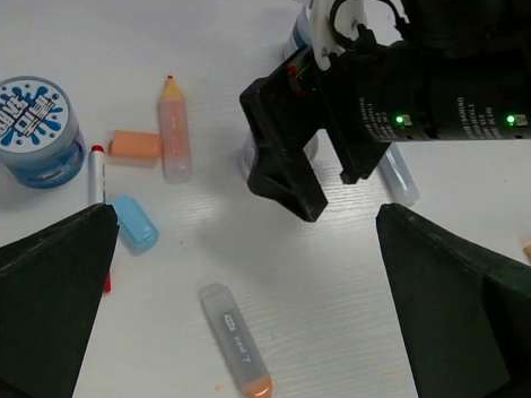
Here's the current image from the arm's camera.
1. For alignment with the orange marker at <173, 106>, what lateral step should the arm take in centimetres? Tell me briefly.
Should be 7 cm left.
2. How far should you strafe to line up with the blue-lidded jar at <25, 120> in centimetres? Tell me briefly.
16 cm left to line up with the blue-lidded jar at <25, 120>.
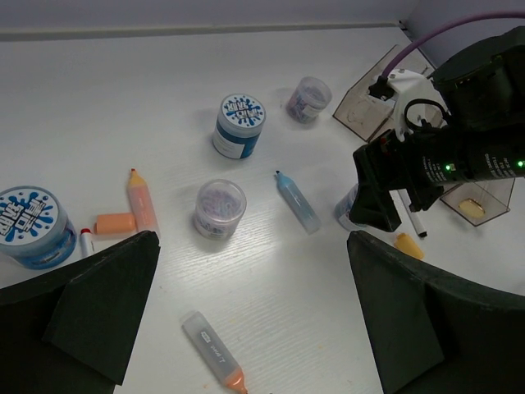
3. For alignment with the light-blue marker at <287, 186>, what lateral step should the arm take in centimetres? Tell me briefly.
Should be 4 cm right.
4. How far should you strafe to line up with the orange cap at <111, 223> in centimetres? Tell me briefly.
17 cm left to line up with the orange cap at <111, 223>.
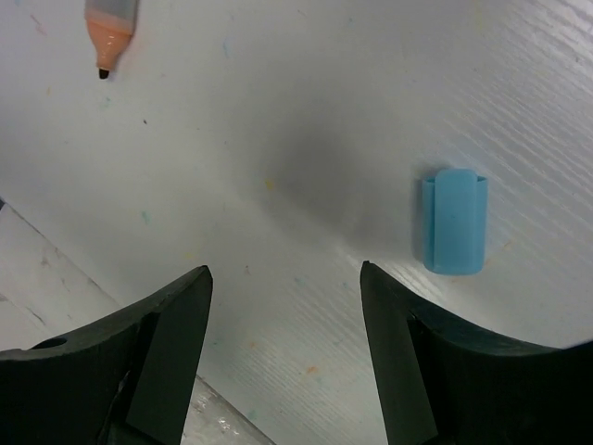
5. For alignment with the highlighter, what lateral step should the arm take in centimetres? Tell me briefly.
Should be 8 cm left.
6. How far should you strafe to line up with the small blue cap in centimetres? Tell me briefly.
7 cm right to line up with the small blue cap.
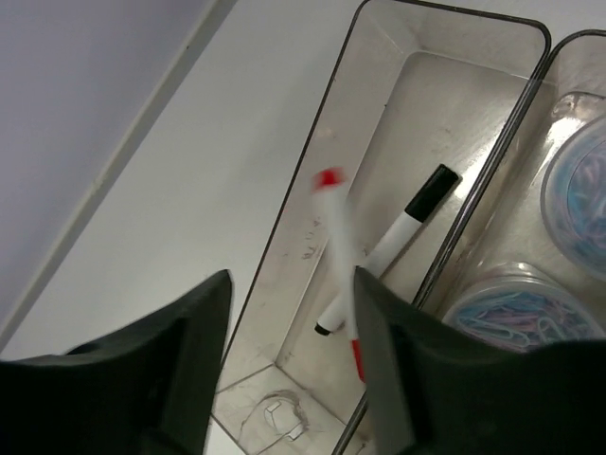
7. For alignment with the tray at <428, 87>, what lateral step should the arm take in centimetres? Tell me briefly.
Should be 7 cm right.
8. How far should you strafe to line up with the black cap at <438, 185> in centimetres? Tell me briefly.
7 cm right to line up with the black cap at <438, 185>.
